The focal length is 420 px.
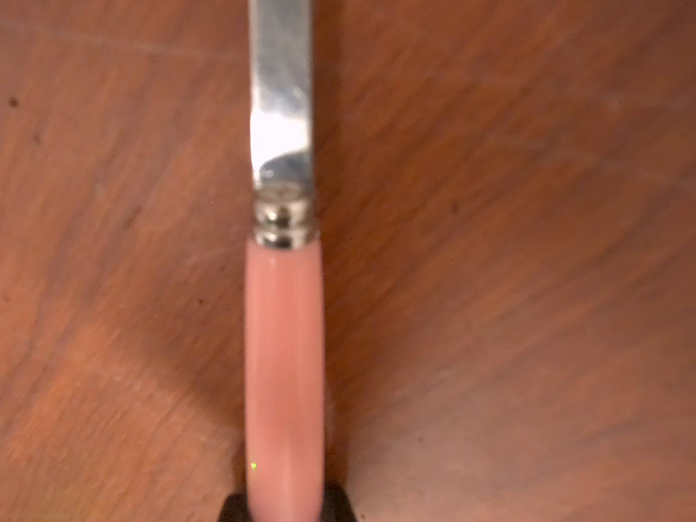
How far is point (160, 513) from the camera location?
9.7 centimetres

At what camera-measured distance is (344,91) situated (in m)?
0.050

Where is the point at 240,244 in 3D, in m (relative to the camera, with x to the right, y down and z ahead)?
(-0.016, -0.002, 0.060)

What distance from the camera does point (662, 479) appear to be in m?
0.082

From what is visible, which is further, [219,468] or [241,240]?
[219,468]

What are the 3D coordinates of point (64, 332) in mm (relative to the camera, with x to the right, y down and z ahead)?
(-51, 12, 70)

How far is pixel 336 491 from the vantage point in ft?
0.278

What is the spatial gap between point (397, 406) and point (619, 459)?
0.038m

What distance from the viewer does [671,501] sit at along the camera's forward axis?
85 millimetres

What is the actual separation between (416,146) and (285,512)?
59 mm

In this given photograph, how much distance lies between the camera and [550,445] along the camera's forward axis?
0.257 feet

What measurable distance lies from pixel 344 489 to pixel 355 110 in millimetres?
71

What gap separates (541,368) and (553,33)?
1.75 inches

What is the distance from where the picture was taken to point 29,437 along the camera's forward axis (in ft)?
0.280

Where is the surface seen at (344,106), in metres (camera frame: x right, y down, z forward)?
(-0.001, -0.017, 0.051)

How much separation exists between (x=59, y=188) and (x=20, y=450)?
6.9cm

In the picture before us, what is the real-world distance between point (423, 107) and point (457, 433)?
54 mm

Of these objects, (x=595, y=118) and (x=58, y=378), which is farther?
(x=58, y=378)

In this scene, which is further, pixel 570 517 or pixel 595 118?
pixel 570 517

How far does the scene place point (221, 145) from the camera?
53 mm

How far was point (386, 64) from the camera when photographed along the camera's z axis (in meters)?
0.049
